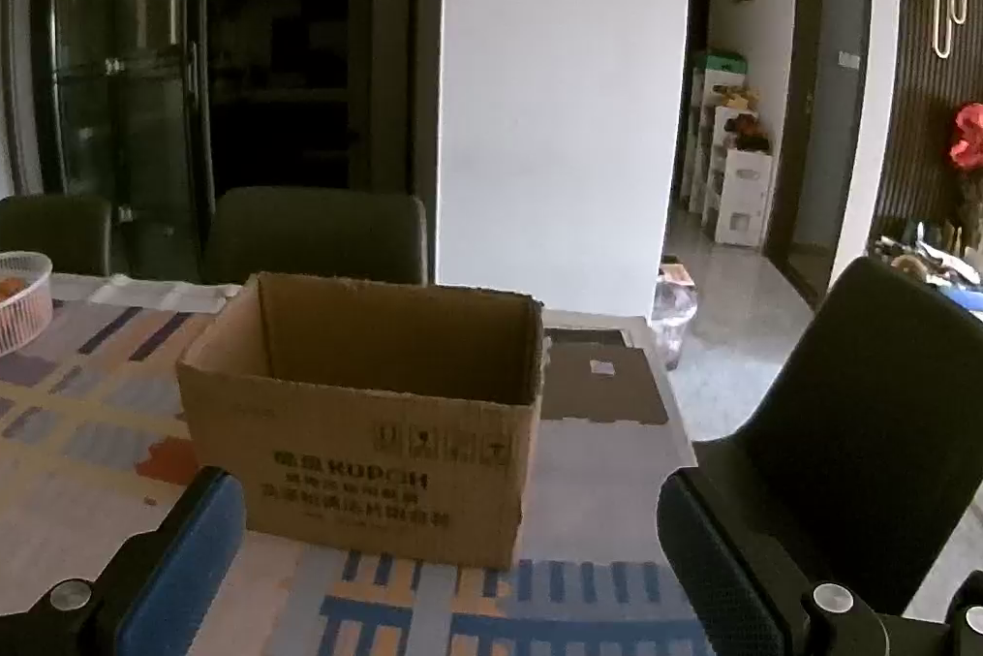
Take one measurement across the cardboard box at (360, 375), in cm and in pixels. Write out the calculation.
Physical span ≈ 20.5 cm
Opposite edges: (338, 546), (372, 283)
Apparent span = √((372 - 338)² + (546 - 283)²) = 265 px
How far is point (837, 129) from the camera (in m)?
2.573
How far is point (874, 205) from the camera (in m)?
2.042
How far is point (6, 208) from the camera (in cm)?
94.2
